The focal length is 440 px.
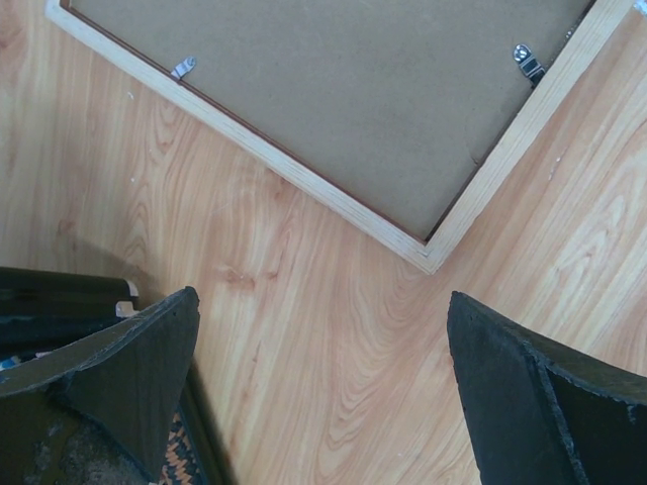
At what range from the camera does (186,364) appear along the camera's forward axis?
0.135 meters

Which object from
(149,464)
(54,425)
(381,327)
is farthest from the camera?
(381,327)

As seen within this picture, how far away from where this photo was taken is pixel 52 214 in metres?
0.396

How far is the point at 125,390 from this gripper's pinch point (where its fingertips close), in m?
0.071

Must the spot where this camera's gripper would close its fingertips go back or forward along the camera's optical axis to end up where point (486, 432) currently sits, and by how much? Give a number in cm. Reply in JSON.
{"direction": "back", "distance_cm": 3.9}

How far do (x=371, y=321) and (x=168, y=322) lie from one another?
0.202 m

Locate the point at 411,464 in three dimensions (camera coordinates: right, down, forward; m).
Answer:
(0.066, 0.164, 0.320)

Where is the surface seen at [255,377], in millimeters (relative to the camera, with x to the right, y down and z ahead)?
(-56, 110, 355)

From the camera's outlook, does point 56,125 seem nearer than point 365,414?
No

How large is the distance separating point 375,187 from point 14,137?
0.337m

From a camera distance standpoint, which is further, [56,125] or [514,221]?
[56,125]

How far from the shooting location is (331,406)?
0.334 meters

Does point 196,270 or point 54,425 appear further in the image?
point 196,270

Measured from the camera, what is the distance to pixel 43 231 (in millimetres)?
407

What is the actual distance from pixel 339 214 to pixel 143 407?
0.205 m

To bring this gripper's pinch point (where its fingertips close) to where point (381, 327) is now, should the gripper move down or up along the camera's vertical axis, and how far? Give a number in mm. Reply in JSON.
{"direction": "down", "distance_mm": 40}

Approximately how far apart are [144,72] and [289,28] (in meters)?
0.107

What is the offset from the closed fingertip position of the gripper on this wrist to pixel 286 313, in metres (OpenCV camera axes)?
(-0.027, 0.035, 0.178)

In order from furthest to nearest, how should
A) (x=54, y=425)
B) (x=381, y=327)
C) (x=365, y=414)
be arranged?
(x=365, y=414) → (x=381, y=327) → (x=54, y=425)

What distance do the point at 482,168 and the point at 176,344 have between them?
0.186 metres

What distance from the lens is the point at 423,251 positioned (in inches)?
10.39

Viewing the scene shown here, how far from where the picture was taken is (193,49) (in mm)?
290

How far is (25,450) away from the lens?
0.062 metres

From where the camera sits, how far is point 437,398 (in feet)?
0.979

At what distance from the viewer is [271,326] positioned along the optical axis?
336 millimetres

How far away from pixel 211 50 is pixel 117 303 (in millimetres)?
187

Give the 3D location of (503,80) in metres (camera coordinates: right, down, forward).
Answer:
(0.098, -0.088, 0.235)
